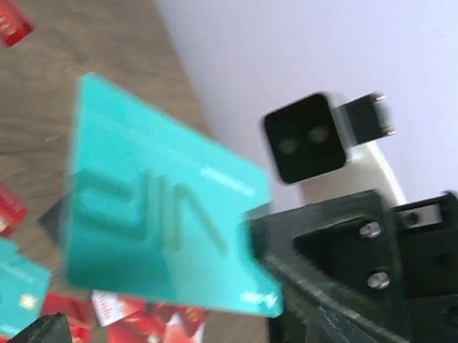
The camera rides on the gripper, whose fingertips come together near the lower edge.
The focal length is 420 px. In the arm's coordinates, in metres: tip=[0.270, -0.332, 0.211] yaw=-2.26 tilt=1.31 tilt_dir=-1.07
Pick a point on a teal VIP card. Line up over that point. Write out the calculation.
Teal VIP card: pixel (162, 199)
Going straight down, the gripper lands: left of the image
Error right in the image ≈ -0.008 m, ignoring height (the point only appears right of the landing spot because of the viewpoint)
Error up in the image ≈ 0.035 m
Image right, in the arm's axes = (cos(yaw), sin(yaw)) = (cos(-2.26), sin(-2.26)) = (-0.636, -0.772)
Image up, in the arm's axes = (-sin(yaw), cos(yaw)) = (0.772, -0.636)
Move = error right × image right + error up × image up = -0.008 × (-0.636, -0.772) + 0.035 × (0.772, -0.636) = (0.032, -0.016) m
New position = tip + move = (0.270, -0.332) + (0.032, -0.016) = (0.302, -0.348) m
Length of the move = √(0.032² + (-0.016)²) = 0.036 m
Already lined up (within 0.02 m)? 0.036 ≥ 0.02, so no
